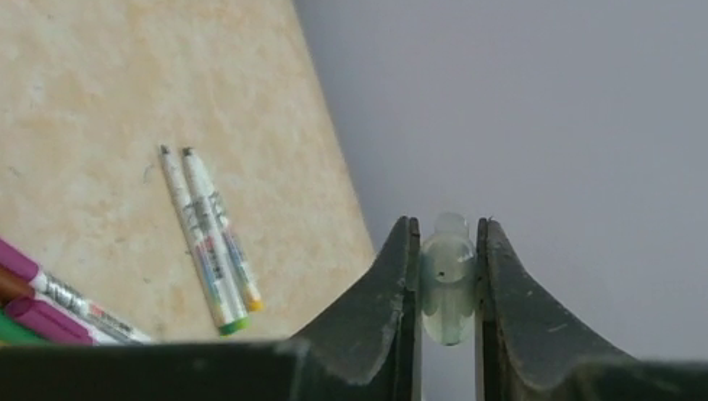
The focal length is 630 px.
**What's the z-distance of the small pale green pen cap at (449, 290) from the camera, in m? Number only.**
0.127

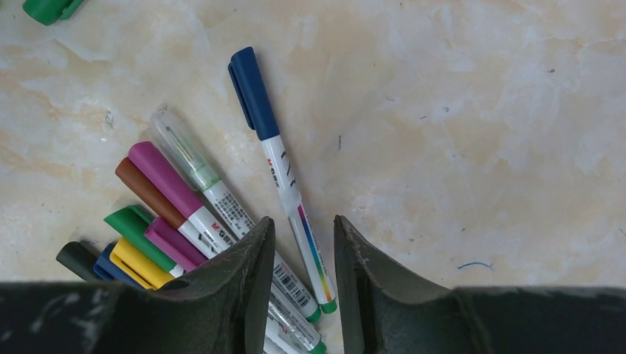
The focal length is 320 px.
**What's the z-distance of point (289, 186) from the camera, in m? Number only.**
0.159

